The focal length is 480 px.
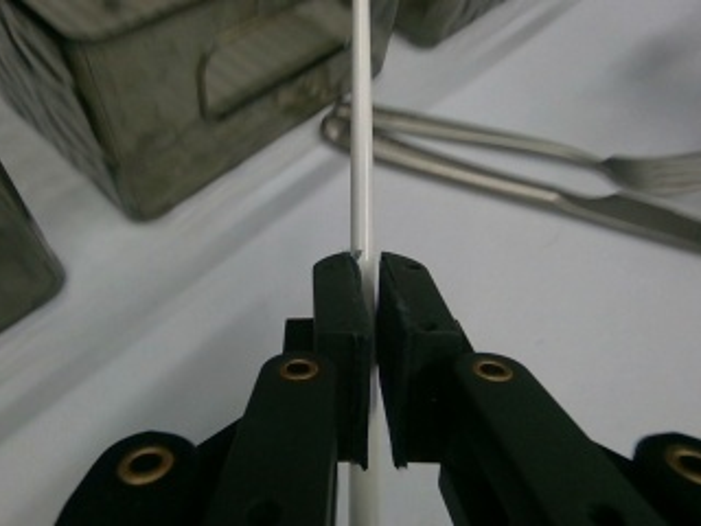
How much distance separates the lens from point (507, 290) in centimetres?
18.9

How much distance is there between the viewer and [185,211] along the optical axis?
0.183m

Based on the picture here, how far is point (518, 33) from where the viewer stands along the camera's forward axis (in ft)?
0.942

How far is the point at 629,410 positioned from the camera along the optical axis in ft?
0.561

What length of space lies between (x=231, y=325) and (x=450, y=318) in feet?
0.327

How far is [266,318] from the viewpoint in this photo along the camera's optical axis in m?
0.166

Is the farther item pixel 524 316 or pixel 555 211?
pixel 555 211

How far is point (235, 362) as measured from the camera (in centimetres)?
15.6

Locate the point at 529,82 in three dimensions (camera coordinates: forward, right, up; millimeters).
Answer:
(264, 97, 99)

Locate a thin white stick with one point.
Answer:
(362, 165)

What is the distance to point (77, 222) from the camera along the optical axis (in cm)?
17.3

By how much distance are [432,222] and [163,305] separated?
11.1cm

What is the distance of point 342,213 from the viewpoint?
0.641ft

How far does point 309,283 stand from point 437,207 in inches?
2.65

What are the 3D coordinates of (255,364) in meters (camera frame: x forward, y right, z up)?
(0.157, -0.032, -0.034)

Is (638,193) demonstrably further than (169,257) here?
Yes

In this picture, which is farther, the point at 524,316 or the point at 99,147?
the point at 524,316

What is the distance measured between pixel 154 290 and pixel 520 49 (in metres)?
0.243
